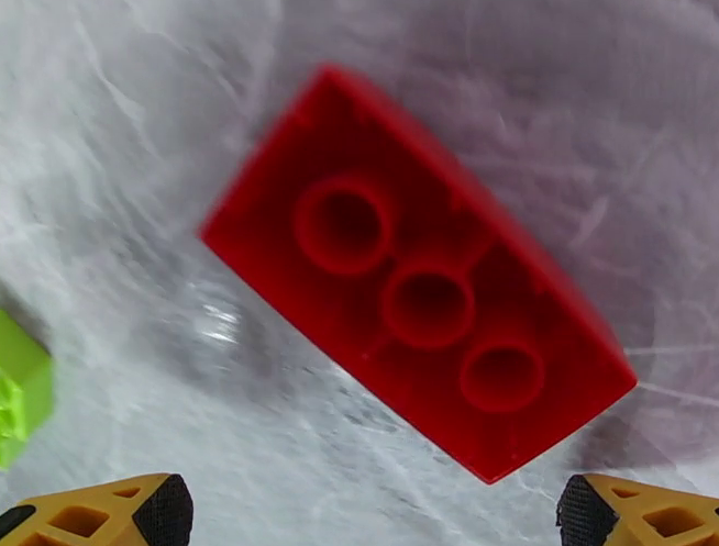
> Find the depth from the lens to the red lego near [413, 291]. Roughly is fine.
About 67 millimetres.
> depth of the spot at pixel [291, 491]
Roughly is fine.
About 118 millimetres.
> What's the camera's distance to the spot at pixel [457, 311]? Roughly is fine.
About 65 millimetres.
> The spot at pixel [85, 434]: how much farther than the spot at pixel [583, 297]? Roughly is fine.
About 55 millimetres.
